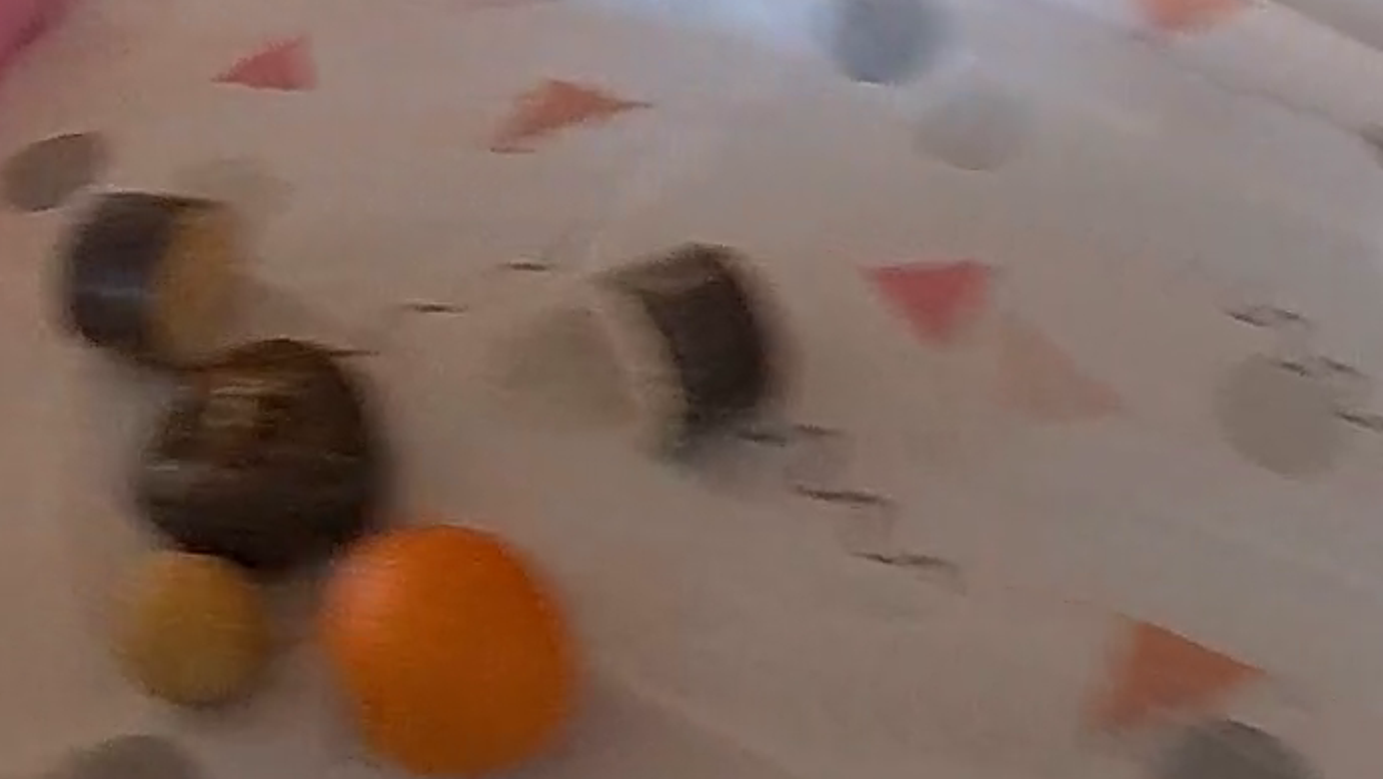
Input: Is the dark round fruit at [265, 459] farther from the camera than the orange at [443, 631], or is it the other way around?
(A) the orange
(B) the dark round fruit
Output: (B) the dark round fruit
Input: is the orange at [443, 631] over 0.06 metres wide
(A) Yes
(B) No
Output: (B) No
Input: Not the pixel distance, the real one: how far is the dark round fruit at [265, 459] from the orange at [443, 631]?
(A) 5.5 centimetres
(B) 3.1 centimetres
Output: (A) 5.5 centimetres
